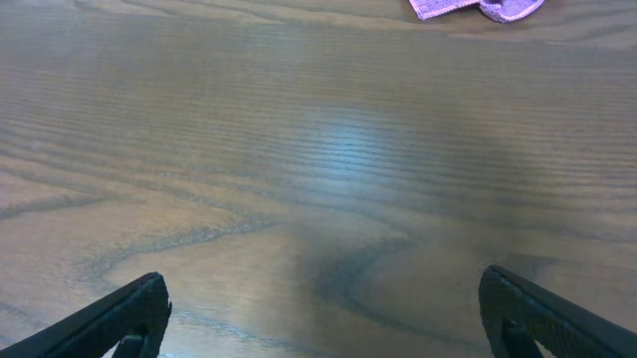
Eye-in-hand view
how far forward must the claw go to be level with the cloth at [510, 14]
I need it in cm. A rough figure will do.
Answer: 23 centimetres forward.
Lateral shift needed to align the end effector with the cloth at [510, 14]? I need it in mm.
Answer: Roughly 162 millimetres to the right.
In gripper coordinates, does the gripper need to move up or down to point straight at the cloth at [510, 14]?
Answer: You'd move up.
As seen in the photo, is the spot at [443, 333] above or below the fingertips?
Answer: In the photo, the spot at [443, 333] is below the fingertips.
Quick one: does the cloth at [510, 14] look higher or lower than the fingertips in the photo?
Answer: The cloth at [510, 14] is higher in the photo.
